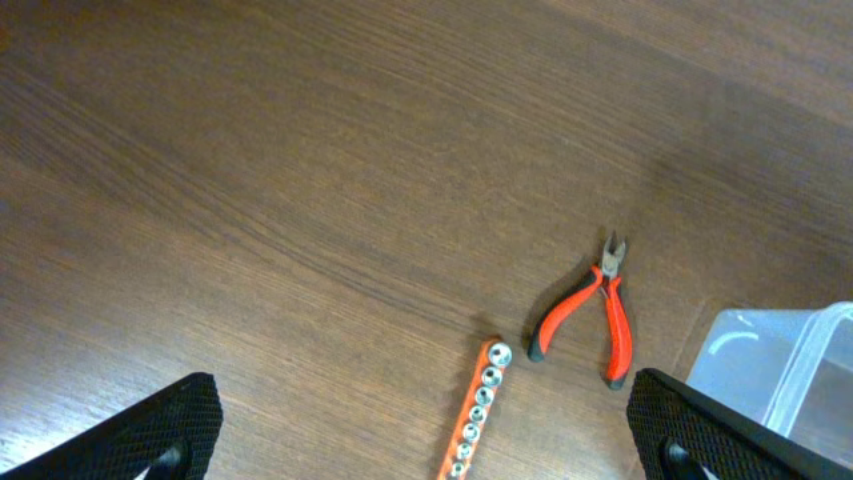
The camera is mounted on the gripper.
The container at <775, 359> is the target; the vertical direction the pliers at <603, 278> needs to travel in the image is down.
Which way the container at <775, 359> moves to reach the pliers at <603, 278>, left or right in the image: left.
